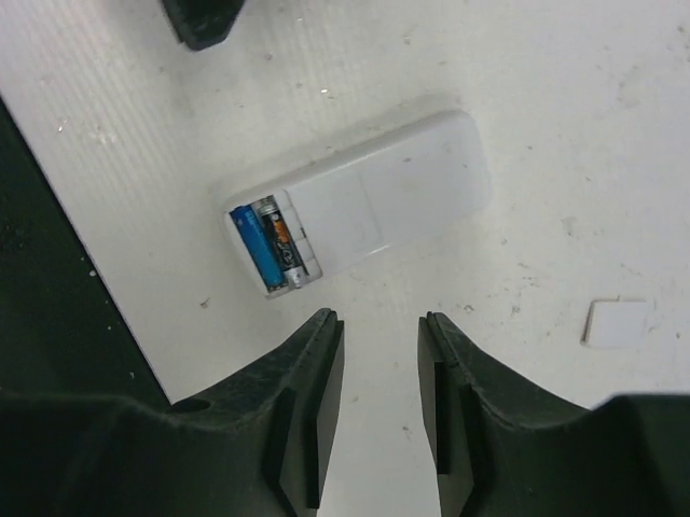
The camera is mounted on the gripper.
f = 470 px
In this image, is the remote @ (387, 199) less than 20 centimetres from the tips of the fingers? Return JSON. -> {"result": true}
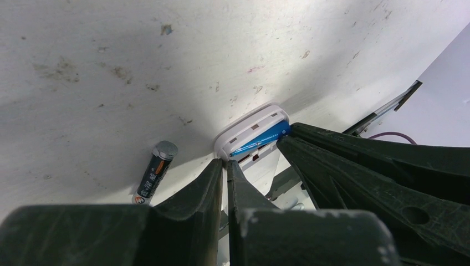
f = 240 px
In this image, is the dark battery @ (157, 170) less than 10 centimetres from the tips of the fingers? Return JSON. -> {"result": true}
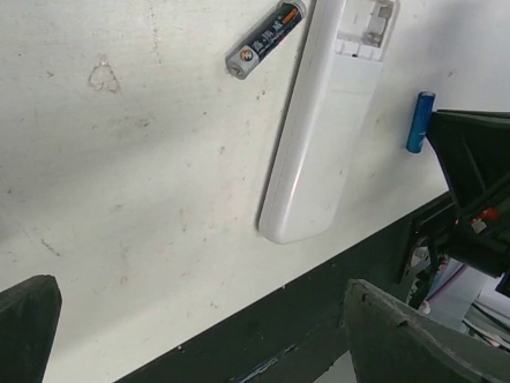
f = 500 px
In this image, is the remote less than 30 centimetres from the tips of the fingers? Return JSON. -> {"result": true}
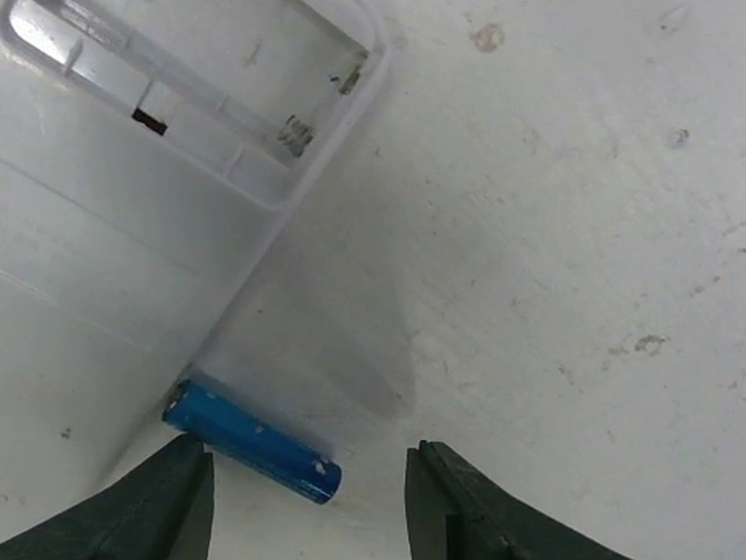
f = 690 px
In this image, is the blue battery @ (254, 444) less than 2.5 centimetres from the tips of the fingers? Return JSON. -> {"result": true}
